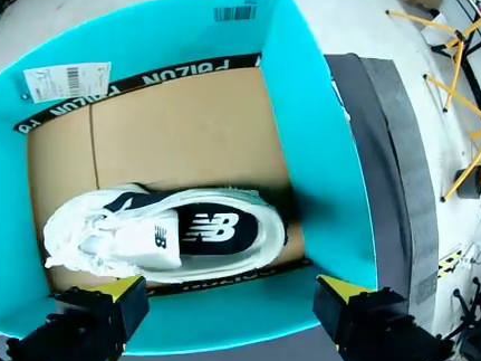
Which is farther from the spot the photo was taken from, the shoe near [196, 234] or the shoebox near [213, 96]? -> Farther: the shoebox
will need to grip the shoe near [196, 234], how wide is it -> The shoe near [196, 234]: about 8.0 cm.
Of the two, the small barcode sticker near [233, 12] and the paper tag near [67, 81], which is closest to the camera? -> The small barcode sticker sits closer.
